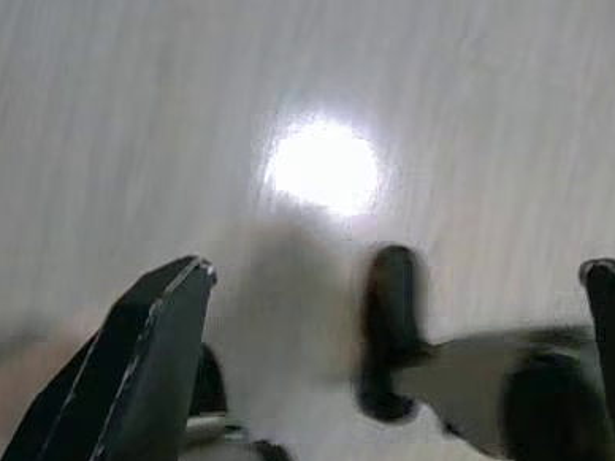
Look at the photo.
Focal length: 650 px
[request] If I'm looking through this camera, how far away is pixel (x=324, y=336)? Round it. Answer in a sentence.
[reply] Pixel (x=324, y=336) sits 0.66 meters from the camera.
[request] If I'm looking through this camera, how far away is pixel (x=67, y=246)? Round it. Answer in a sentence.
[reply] Pixel (x=67, y=246) sits 0.60 meters from the camera.
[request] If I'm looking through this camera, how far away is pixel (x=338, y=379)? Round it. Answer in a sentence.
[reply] Pixel (x=338, y=379) sits 0.66 meters from the camera.
